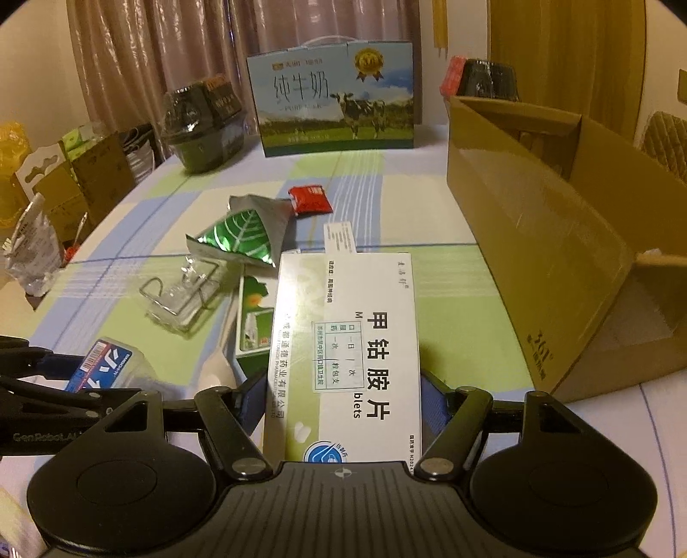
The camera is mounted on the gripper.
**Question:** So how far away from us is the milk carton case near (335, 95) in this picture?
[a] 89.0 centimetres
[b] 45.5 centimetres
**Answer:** [b]

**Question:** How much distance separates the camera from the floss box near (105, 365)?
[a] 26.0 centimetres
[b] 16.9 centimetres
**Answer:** [b]

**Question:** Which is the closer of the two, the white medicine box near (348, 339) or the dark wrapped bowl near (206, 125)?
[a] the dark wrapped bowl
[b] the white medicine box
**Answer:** [b]

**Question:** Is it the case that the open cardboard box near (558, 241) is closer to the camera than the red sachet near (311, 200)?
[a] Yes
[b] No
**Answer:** [a]

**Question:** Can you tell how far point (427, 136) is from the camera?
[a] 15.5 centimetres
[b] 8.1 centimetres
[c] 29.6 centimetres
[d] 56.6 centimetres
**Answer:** [d]

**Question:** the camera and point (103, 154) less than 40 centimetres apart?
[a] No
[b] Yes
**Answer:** [a]

